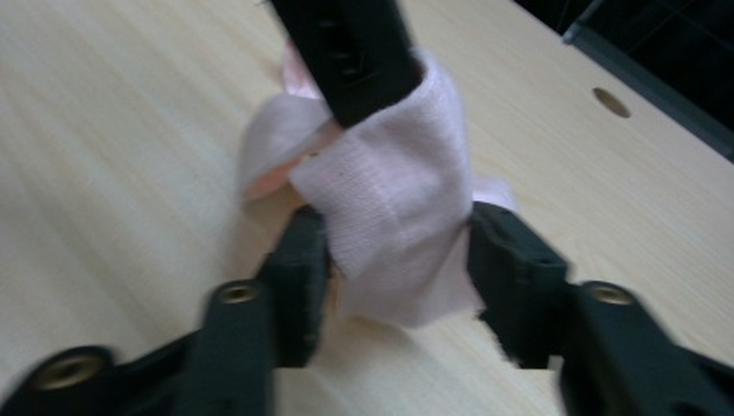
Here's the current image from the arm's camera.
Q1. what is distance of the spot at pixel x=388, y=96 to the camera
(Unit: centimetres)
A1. 8.4cm

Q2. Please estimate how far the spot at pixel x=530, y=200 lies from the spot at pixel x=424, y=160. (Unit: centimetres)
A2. 18.8cm

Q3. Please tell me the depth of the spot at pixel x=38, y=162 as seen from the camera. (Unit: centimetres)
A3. 14.8cm

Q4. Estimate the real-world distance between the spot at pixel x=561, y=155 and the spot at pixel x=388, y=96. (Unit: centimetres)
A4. 27.0cm

